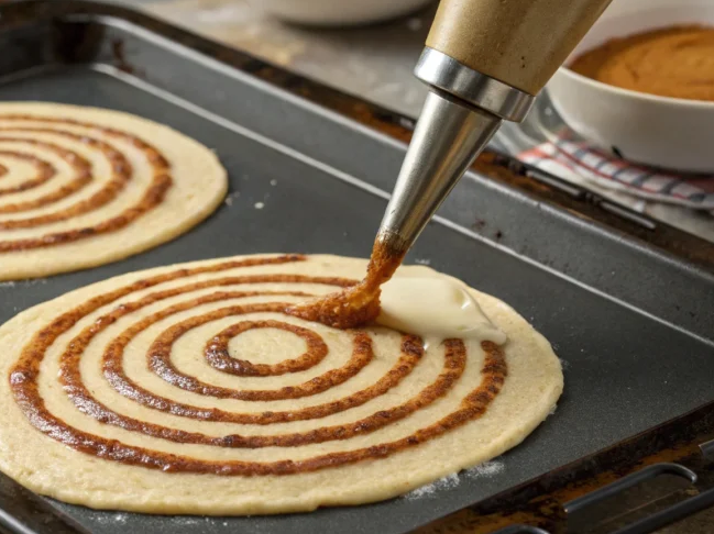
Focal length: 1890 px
Q: How far does the metal piping tip at (435, 164) extend at its longest (cm)?
A: Around 4.4 cm.
